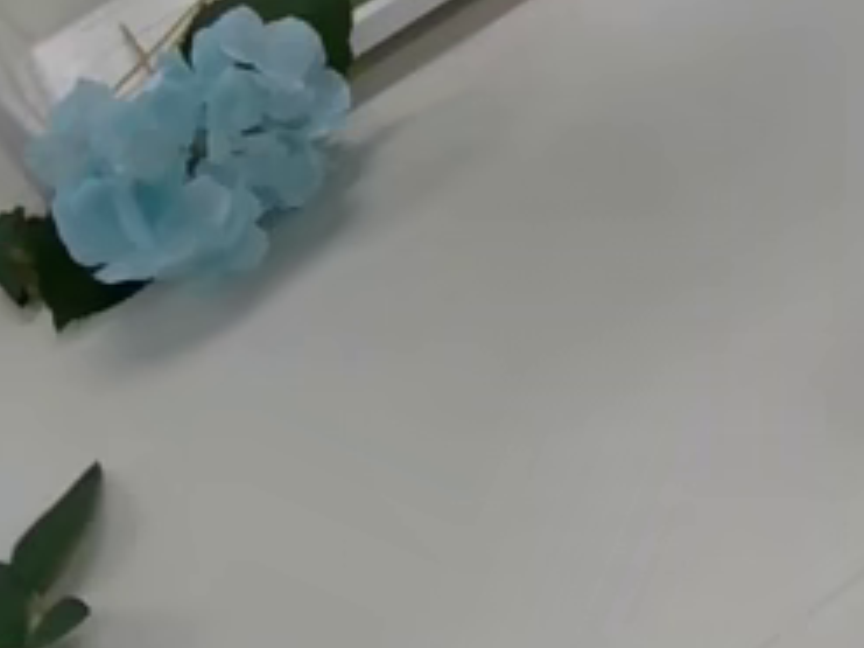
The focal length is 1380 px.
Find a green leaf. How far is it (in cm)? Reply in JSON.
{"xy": [43, 555], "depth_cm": 64.1}
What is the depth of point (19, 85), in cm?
83.2
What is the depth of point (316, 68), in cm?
74.8
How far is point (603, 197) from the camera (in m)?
0.702
